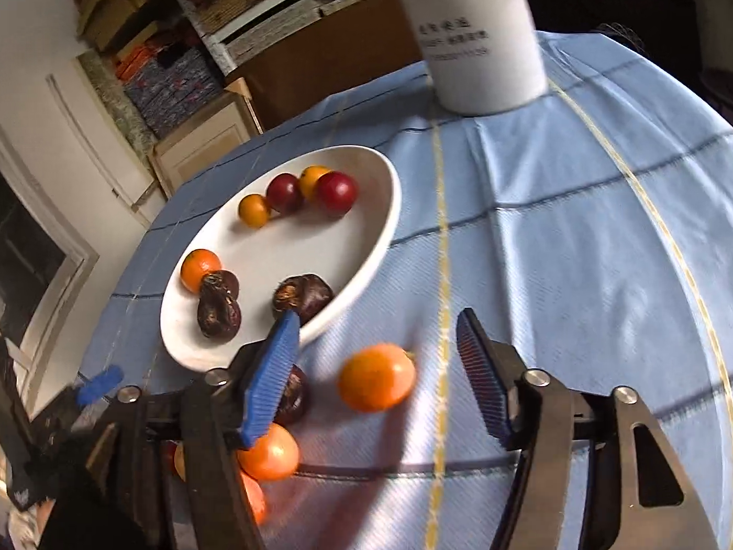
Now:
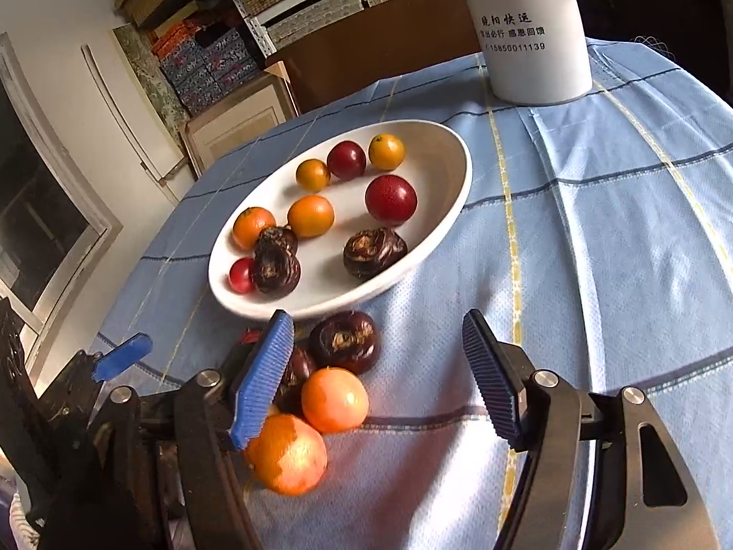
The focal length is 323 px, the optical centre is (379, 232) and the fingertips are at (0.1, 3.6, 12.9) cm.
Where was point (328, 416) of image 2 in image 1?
[260, 465]
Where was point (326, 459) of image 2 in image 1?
[264, 503]
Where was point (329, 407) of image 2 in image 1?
[260, 457]
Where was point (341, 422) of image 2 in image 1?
[273, 471]
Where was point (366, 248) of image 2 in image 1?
[290, 298]
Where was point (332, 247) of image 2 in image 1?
[269, 290]
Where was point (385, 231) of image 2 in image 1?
[309, 279]
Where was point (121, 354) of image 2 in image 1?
[100, 386]
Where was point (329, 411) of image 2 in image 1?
[261, 461]
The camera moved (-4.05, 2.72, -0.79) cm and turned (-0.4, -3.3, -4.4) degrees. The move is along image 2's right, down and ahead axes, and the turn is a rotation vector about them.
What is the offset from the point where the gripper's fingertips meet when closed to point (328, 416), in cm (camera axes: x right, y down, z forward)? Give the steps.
In image 1: (260, 465)
Lens distortion: too large to triangulate
Estimated depth ≈ 14.2 cm
Right of the camera ≈ -2.6 cm
Down from the camera ≈ 9.2 cm
Offset = (right, down, depth) - fingertips = (-2.6, 9.2, 14.2) - (0.1, 3.6, 12.9) = (-2.7, 5.6, 1.3) cm
Would the fingertips close on that exact spot? no
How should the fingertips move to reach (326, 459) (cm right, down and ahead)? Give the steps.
In image 1: (264, 503)
Lens distortion: too large to triangulate
Estimated depth ≈ 13.4 cm
Right of the camera ≈ -2.7 cm
Down from the camera ≈ 11.6 cm
Offset = (right, down, depth) - fingertips = (-2.7, 11.6, 13.4) - (0.1, 3.6, 12.9) = (-2.8, 8.0, 0.5) cm
Would the fingertips close on that exact spot? no
